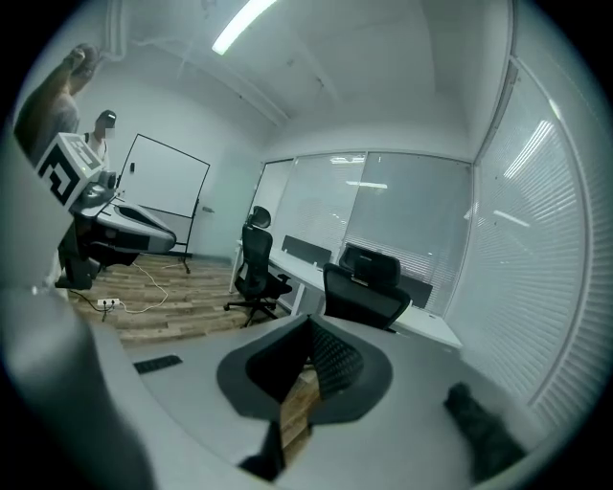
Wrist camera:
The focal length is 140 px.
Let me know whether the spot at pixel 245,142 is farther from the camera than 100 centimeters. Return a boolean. True
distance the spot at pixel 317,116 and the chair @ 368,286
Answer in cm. ~311 centimeters
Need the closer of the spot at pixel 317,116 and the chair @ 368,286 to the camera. The chair @ 368,286
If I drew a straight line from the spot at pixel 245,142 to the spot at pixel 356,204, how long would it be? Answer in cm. ~273 centimeters
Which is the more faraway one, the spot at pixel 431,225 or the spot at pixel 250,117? The spot at pixel 250,117
